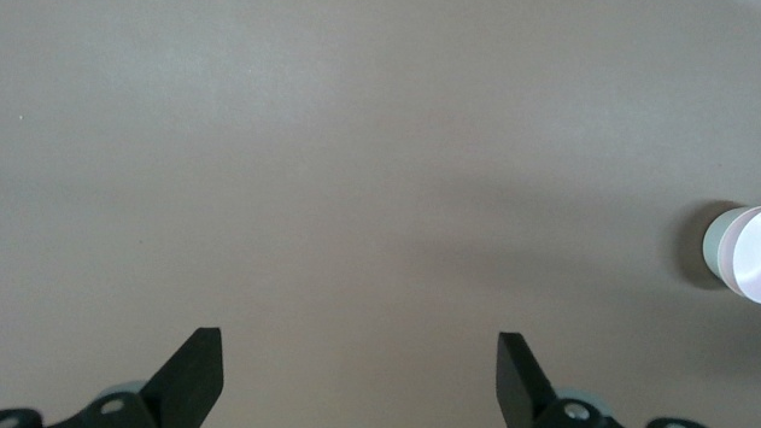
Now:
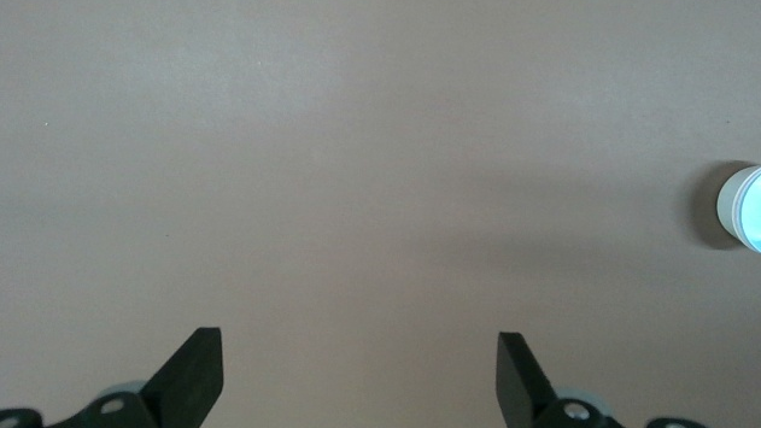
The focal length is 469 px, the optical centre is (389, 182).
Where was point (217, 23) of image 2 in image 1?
[209, 27]
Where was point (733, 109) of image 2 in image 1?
[725, 149]
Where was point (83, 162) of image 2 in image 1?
[58, 160]
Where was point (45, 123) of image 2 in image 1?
[19, 117]
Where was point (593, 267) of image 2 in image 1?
[578, 299]
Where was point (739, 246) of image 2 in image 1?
[722, 287]
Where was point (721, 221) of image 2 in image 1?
[706, 260]
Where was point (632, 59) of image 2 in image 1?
[629, 93]
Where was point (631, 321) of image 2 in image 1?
[612, 356]
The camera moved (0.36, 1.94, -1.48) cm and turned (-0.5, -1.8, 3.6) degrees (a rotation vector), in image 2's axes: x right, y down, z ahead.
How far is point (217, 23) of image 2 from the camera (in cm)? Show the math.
In image 1: (209, 27)
Lens distortion: small
With the camera's turn undone = (209, 27) rotated by (0.5, 1.8, -3.6) degrees = (216, 35)
Shift in y = 35 - 23 = 12 px
Pixels from centre = 35 - 182 = -147 px
Depth = (focal length * move down - pixels from centre * move ahead) / shift = (469 * 1.94 - (-147) * (-1.48)) / 12 = (909.86 - 217.56) / 12 = 692.3 / 12 = 57.7 cm
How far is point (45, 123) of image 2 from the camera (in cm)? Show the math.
In image 1: (19, 117)
Lens distortion: small
With the camera's turn undone = (19, 117) rotated by (0.5, 1.8, -3.6) degrees = (39, 137)
Shift in y = 137 - 123 = 14 px
Pixels from centre = 137 - 182 = -45 px
Depth = (focal length * move down - pixels from centre * move ahead) / shift = (469 * 1.94 - (-45) * (-1.48)) / 14 = (909.86 - 66.6) / 14 = 843.26 / 14 = 60.2 cm
